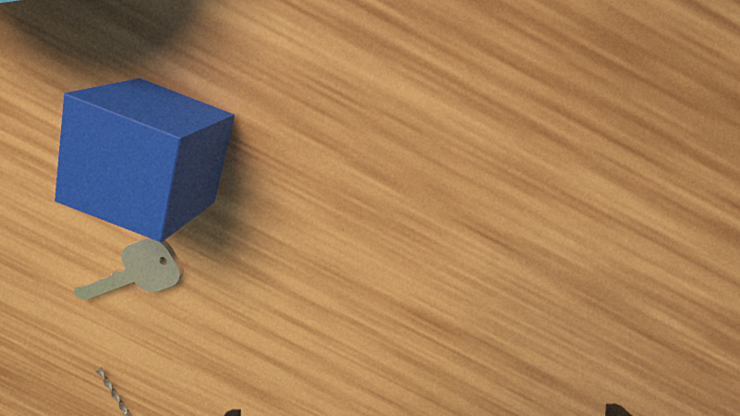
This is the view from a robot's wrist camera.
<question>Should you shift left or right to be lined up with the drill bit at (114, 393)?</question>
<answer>left</answer>
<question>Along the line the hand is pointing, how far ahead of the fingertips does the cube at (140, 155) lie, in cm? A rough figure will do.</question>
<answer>6 cm</answer>
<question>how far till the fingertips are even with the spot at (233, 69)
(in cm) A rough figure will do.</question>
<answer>9 cm</answer>
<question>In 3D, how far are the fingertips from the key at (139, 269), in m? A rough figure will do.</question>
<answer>0.16 m</answer>
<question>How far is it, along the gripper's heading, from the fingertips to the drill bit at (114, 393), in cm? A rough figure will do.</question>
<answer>14 cm</answer>
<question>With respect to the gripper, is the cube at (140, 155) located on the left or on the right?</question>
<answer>left</answer>
